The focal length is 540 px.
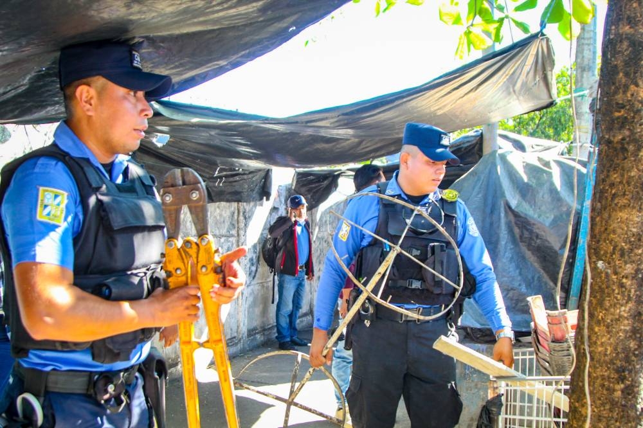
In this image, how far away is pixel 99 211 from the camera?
1800 millimetres

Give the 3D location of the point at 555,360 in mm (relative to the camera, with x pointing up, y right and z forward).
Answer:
(-610, 975, 2252)

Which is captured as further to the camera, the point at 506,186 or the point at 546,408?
the point at 506,186

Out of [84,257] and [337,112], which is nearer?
[84,257]

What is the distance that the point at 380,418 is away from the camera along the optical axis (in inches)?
115

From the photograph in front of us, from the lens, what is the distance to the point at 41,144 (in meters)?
4.57

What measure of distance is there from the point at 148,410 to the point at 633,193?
177 centimetres

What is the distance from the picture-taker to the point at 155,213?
2014mm

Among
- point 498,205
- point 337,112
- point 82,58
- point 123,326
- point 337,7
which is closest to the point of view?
point 123,326

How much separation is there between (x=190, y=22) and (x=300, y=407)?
3.04m

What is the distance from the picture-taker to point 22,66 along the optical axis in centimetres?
223

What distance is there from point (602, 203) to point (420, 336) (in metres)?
1.60

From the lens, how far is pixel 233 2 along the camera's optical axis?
212 centimetres

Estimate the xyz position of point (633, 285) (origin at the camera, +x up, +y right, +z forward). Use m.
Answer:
(-0.18, 0.79, 1.38)

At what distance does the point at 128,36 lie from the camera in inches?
85.6

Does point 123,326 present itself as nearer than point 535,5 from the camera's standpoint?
Yes

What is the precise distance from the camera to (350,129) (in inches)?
182

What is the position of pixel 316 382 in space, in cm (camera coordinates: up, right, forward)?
(-204, -6, 654)

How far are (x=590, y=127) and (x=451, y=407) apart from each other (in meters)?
3.54

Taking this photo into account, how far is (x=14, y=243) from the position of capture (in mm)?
1607

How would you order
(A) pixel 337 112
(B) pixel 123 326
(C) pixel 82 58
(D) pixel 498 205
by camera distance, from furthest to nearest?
(D) pixel 498 205 → (A) pixel 337 112 → (C) pixel 82 58 → (B) pixel 123 326

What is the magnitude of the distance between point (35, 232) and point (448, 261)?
2048mm

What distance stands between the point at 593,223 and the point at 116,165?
1649mm
